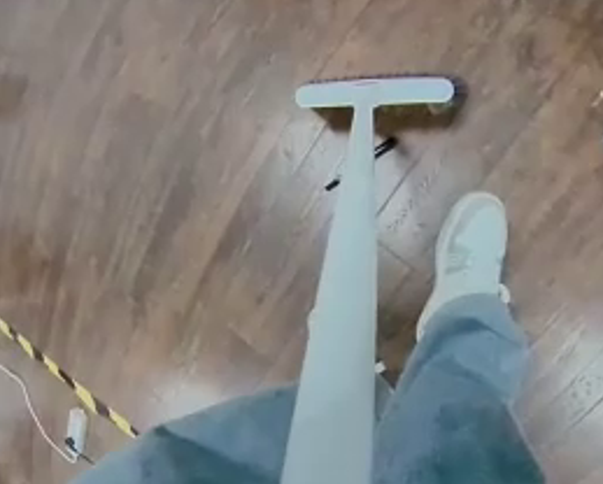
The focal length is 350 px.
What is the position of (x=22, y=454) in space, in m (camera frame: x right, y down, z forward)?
(-1.287, 0.830, 1.142)

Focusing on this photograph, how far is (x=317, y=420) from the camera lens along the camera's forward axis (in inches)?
3.63

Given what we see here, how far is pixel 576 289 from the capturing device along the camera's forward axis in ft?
1.545

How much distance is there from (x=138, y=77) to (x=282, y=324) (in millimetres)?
663

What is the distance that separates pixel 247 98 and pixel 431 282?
480mm

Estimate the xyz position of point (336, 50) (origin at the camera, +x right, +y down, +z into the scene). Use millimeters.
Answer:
(57, -344, 634)

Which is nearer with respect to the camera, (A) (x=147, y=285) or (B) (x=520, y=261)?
(B) (x=520, y=261)

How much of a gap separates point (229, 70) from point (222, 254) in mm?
366

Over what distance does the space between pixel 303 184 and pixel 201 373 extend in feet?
1.505

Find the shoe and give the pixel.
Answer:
[471,236]

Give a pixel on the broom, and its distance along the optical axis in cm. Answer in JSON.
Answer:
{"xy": [336, 361], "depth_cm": 10.7}

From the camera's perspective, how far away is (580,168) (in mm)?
479

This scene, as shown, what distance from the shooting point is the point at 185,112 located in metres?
0.755

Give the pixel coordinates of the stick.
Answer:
[334,184]

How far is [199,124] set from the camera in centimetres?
74.0

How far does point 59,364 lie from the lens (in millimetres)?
964

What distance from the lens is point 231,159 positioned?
70.8 centimetres

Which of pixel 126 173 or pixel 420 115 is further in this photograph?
pixel 126 173

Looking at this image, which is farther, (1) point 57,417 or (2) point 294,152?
(1) point 57,417

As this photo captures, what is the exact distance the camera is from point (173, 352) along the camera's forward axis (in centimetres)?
76.9
